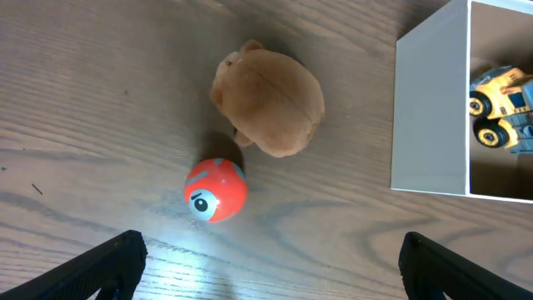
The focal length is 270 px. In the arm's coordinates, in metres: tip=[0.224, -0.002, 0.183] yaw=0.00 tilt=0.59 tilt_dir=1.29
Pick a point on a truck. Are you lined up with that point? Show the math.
Truck: at (500, 108)
Spot straight below the gripper: (235, 206)
Offset right in the image ~ 0.294 m
Offset up in the image ~ 0.107 m
Image right, in the arm's axes = (cos(yaw), sin(yaw)) = (cos(0.00), sin(0.00)) = (1.000, 0.000)
Image up, in the arm's axes = (-sin(yaw), cos(yaw)) = (0.000, 1.000)
Move = offset right * image right + offset up * image up = 0.294 * (1.000, 0.000) + 0.107 * (0.000, 1.000) = (0.294, 0.107) m
New position = tip + move = (0.224, -0.002) + (0.294, 0.107) = (0.518, 0.105) m
Distance to move = sqrt(0.294**2 + 0.107**2) = 0.313 m
Lined up (within 0.02 m)? 0.313 >= 0.02, so no
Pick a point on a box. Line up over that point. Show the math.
Box: at (429, 108)
Spot straight below the gripper: (235, 206)
Offset right in the image ~ 0.190 m
Offset up in the image ~ 0.097 m
Image right, in the arm's axes = (cos(yaw), sin(yaw)) = (cos(0.00), sin(0.00)) = (1.000, 0.000)
Image up, in the arm's axes = (-sin(yaw), cos(yaw)) = (0.000, 1.000)
Move = offset right * image right + offset up * image up = 0.190 * (1.000, 0.000) + 0.097 * (0.000, 1.000) = (0.190, 0.097) m
New position = tip + move = (0.224, -0.002) + (0.190, 0.097) = (0.414, 0.095) m
Distance to move = sqrt(0.190**2 + 0.097**2) = 0.213 m
Lined up to begin with (within 0.02 m)? 0.213 >= 0.02, so no
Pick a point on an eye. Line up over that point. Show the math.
Eye: at (201, 204)
Spot straight below the gripper: (235, 206)
Offset right in the image ~ -0.029 m
Offset up in the image ~ 0.002 m
Image right, in the arm's axes = (cos(yaw), sin(yaw)) = (cos(0.00), sin(0.00)) = (1.000, 0.000)
Image up, in the arm's axes = (-sin(yaw), cos(yaw)) = (0.000, 1.000)
Move = offset right * image right + offset up * image up = -0.029 * (1.000, 0.000) + 0.002 * (0.000, 1.000) = (-0.029, 0.002) m
New position = tip + move = (0.224, -0.002) + (-0.029, 0.002) = (0.195, 0.000) m
Distance to move = sqrt((-0.029)**2 + 0.002**2) = 0.029 m
Lined up to begin with (within 0.02 m)? 0.029 >= 0.02, so no
